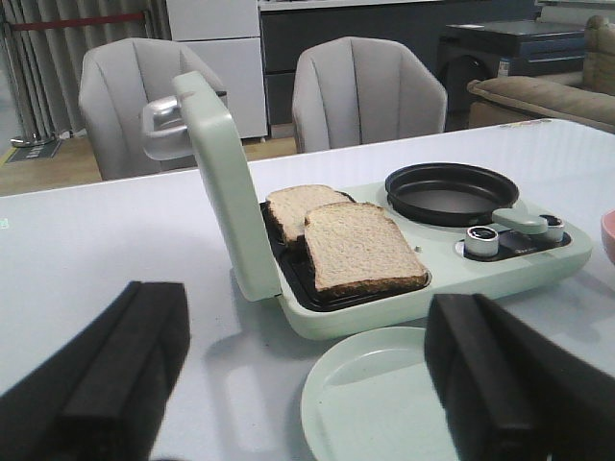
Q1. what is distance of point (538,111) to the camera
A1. Around 1649 millimeters.

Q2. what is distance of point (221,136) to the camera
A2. Around 332 millimeters.

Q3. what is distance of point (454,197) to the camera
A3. Around 635 millimeters.

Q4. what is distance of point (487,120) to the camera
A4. Around 1875 millimeters.

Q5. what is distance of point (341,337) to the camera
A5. Around 467 millimeters.

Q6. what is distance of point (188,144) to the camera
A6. Around 366 millimeters.

